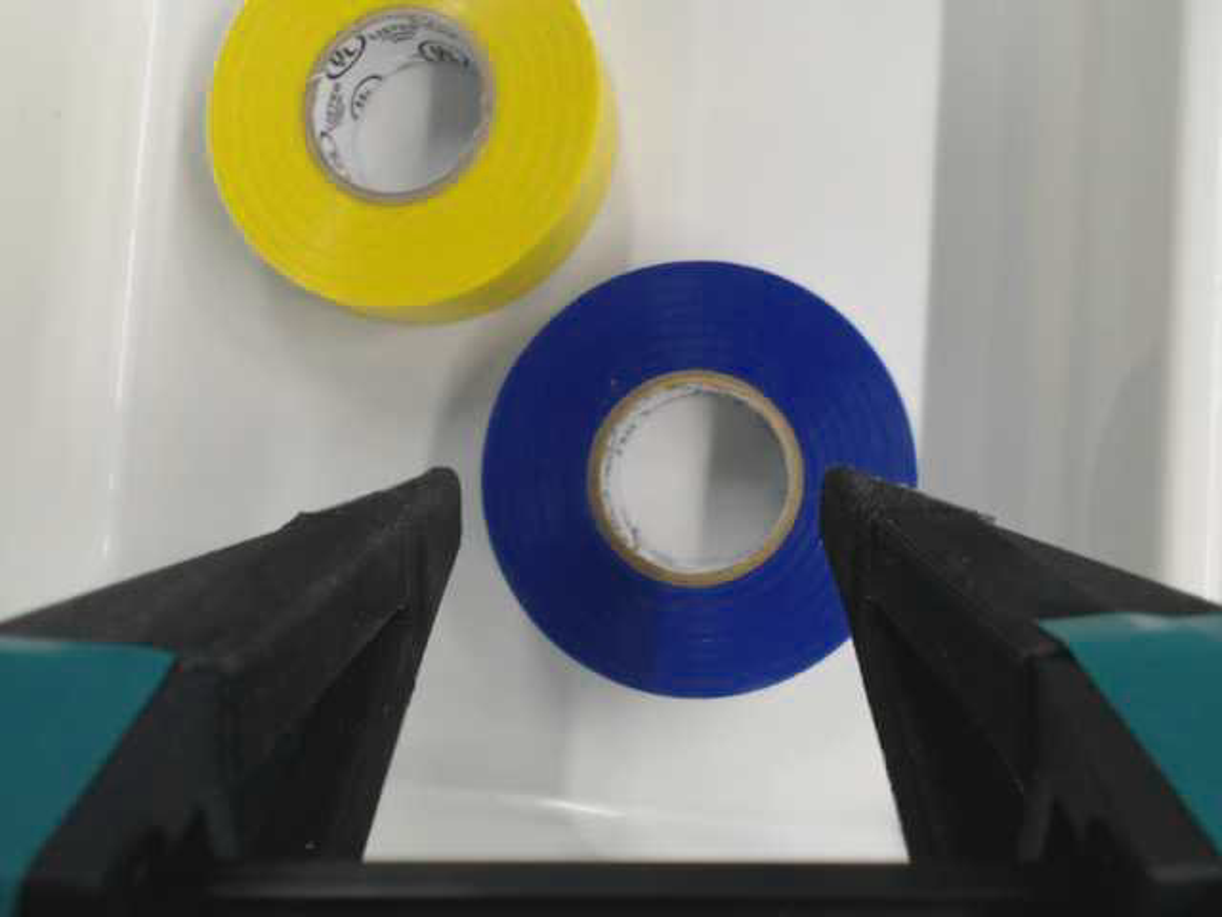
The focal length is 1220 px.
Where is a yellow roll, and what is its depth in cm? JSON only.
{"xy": [440, 253], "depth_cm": 21.8}
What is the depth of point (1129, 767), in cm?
8.7
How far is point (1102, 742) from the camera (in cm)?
8.7
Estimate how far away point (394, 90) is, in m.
0.245
